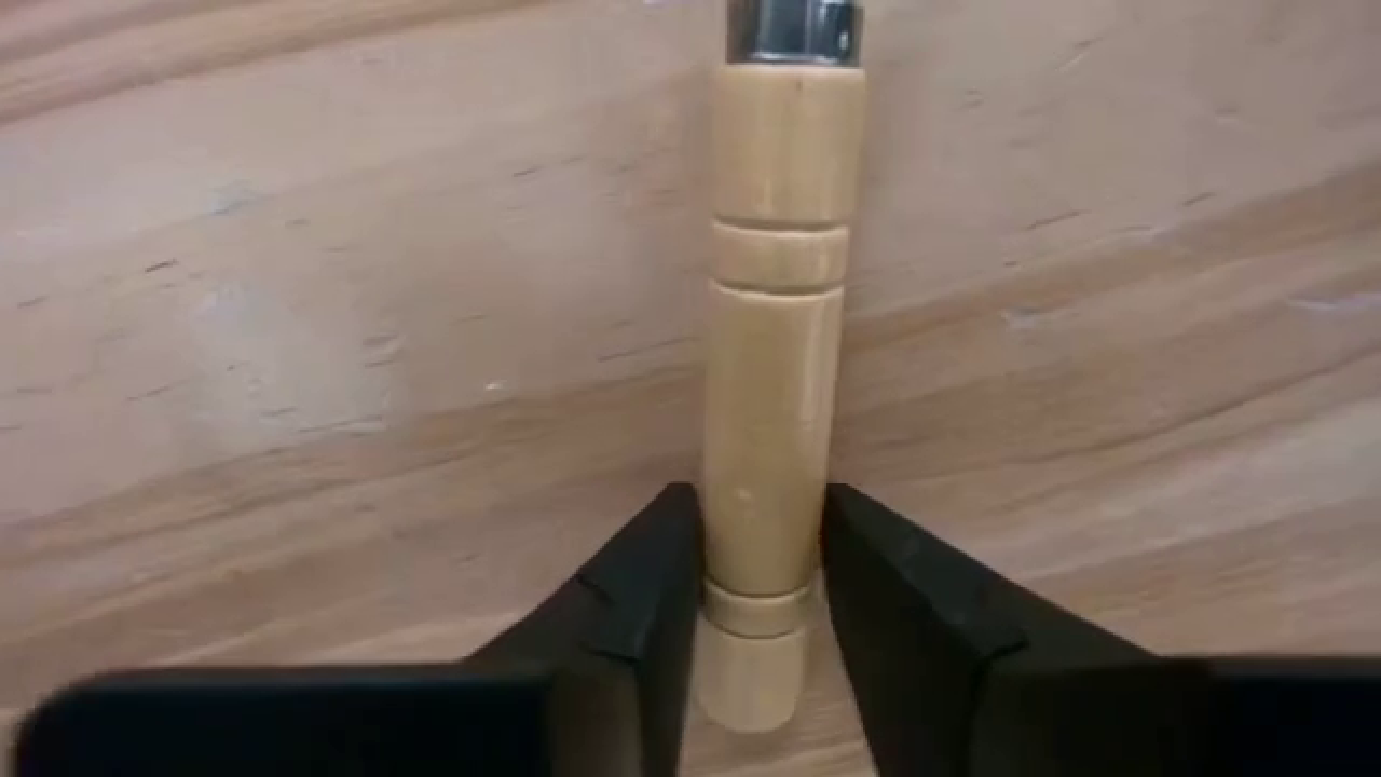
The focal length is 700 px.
The true width of the wooden handle is 17 mm.
In real life, the wooden handle is about 94 mm long.
The camera depth at the wooden handle is 79 mm.
